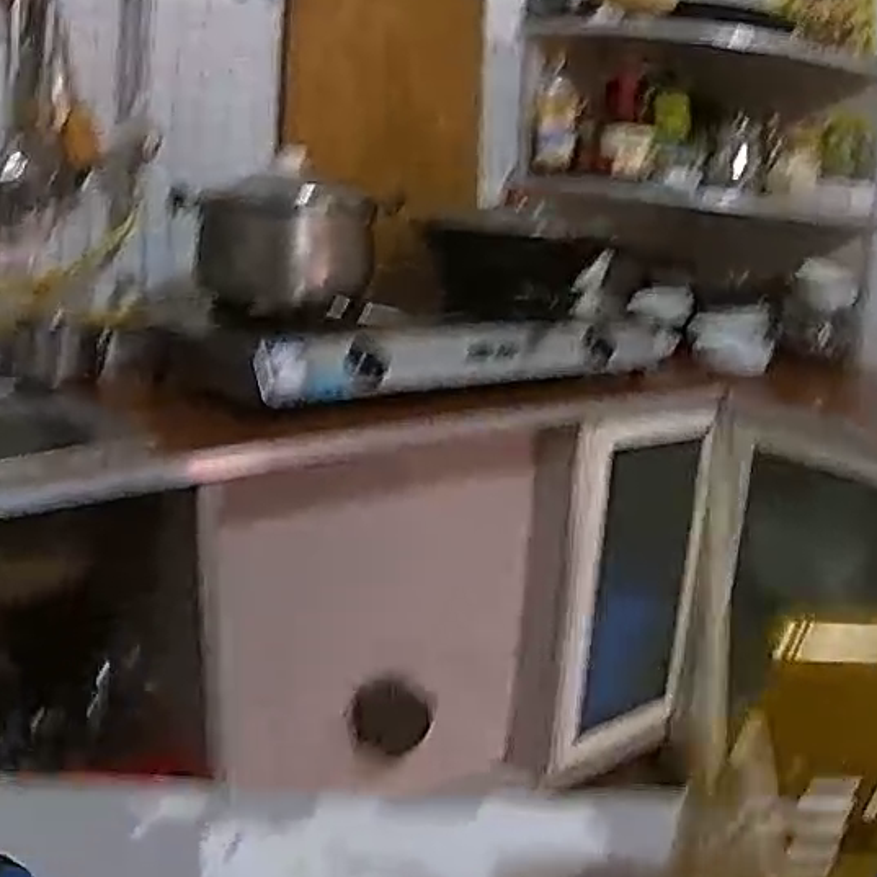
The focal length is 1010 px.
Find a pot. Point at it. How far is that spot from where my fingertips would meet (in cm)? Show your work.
Where the fingertips would meet: at (448, 846), depth ≈ 13.1 cm
Pot: at (283, 245), depth ≈ 121.4 cm
Ahead = object depth - fingertip depth = 121.4 - 13.1 = 108.3 cm
Right of the fingertips ≈ -21.0 cm
Down from the fingertips ≈ -45.9 cm
Distance = sqrt(ahead^2 + right^2 + down^2) = sqrt(108.3^2 + (-21.0)^2 + (-45.9)^2) = 119.5 cm
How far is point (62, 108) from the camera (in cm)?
124.7
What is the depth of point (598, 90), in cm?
181.3
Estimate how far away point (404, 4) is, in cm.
157.3
